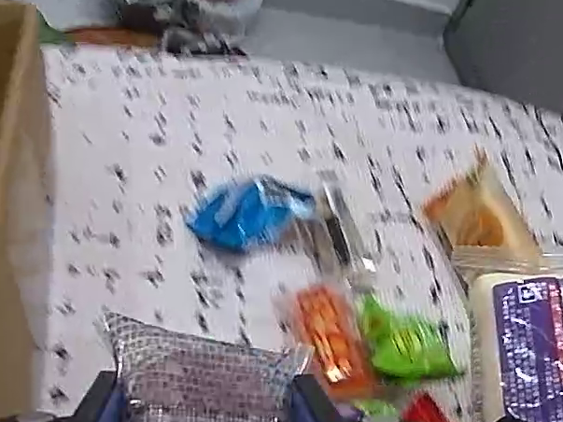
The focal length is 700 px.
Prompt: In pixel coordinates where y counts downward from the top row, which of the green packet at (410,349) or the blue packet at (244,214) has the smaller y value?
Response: The blue packet.

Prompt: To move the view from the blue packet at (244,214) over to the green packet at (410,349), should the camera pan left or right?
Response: Right.

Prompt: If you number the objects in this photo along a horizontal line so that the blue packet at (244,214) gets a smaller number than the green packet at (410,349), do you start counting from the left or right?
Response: Left.

